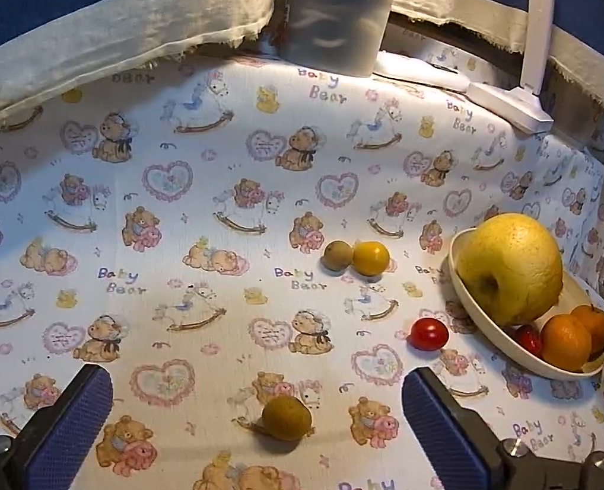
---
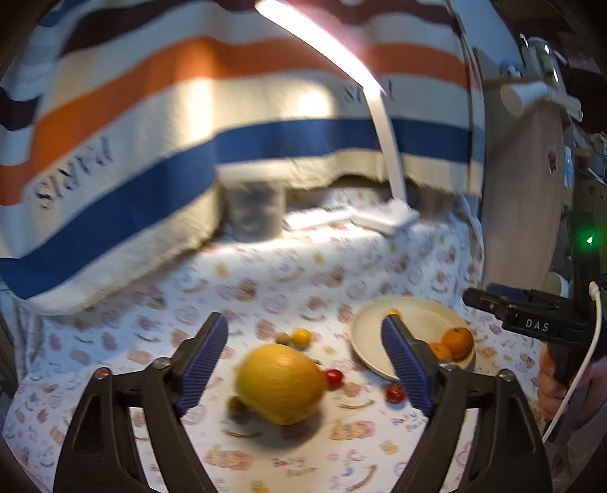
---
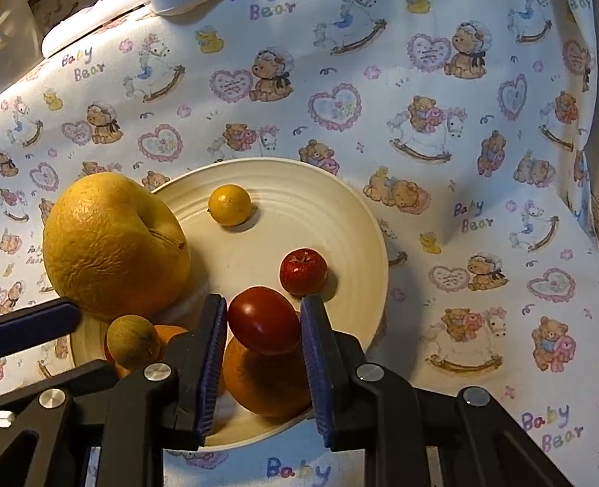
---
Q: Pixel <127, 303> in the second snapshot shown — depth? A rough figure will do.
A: 26 centimeters
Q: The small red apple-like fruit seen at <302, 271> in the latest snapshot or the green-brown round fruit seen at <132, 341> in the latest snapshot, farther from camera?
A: The small red apple-like fruit
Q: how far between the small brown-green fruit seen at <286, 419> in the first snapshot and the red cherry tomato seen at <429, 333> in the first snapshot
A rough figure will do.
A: 12 centimeters
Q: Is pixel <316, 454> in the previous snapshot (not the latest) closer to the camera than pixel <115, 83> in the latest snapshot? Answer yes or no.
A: Yes
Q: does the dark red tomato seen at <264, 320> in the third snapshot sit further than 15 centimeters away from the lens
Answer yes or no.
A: No
